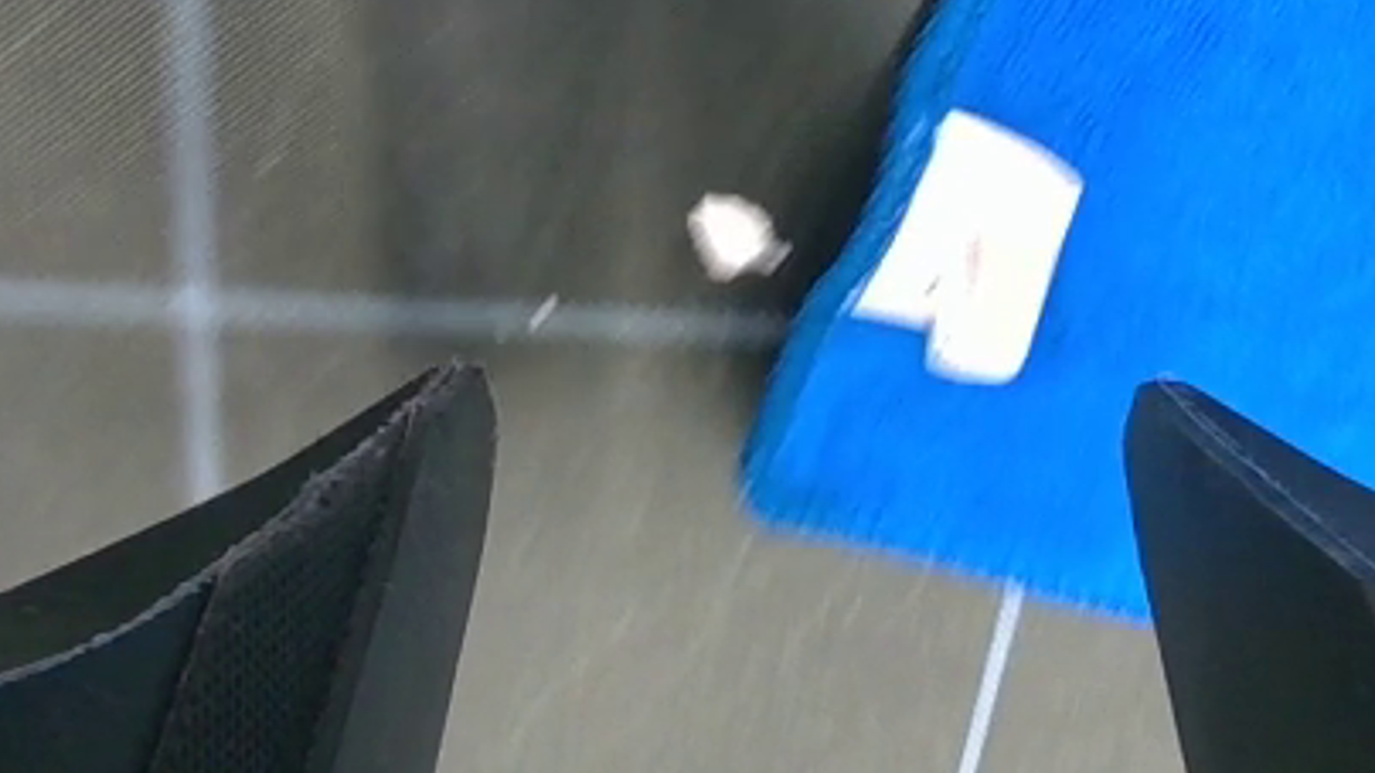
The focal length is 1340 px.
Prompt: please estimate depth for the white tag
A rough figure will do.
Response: From where the picture was taken, the white tag is about 6 inches away.

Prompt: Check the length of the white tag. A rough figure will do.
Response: The real-world length of the white tag comes to approximately 1 inch.

